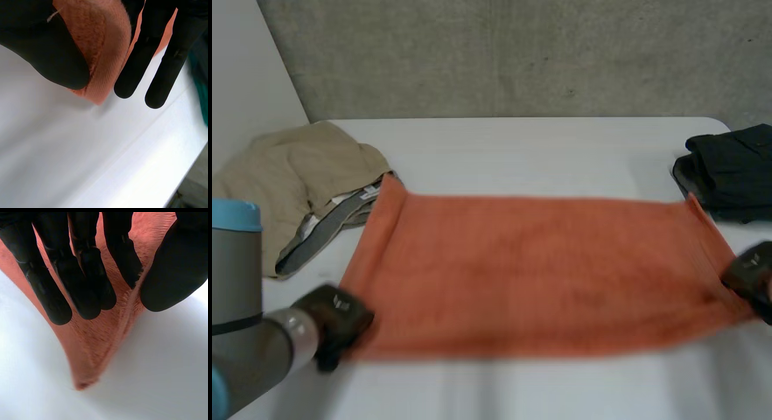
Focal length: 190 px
Operator: Where along the depth axis is the point at <11, 409>, counting from the camera?
Robot: 0.227 m
Operator: Where along the depth axis is the point at <180, 368>, counting from the camera?
Robot: 0.194 m
Operator: Where along the depth axis is the point at <12, 327>, counting from the camera?
Robot: 0.247 m
Operator: Where along the depth axis is the point at <42, 390>, counting from the camera?
Robot: 0.223 m
